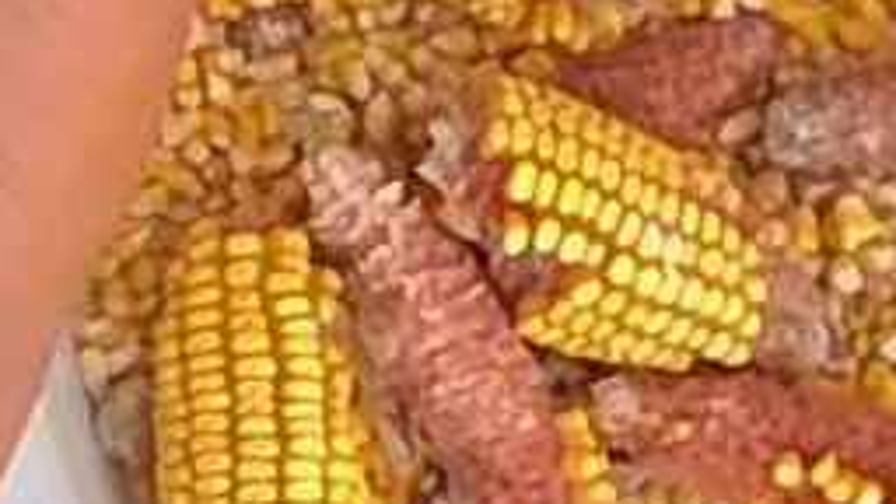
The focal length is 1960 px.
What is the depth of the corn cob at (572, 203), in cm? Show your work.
Endpoints: (418, 168), (764, 333)
Physical span ≈ 7.8 cm
Span in pixels = √((764 − 418)² + (333 − 168)²) = 383 px
Depth = focal length × physical span / span in pixels = 1960 × 7.8 / 383 = 39.9 cm
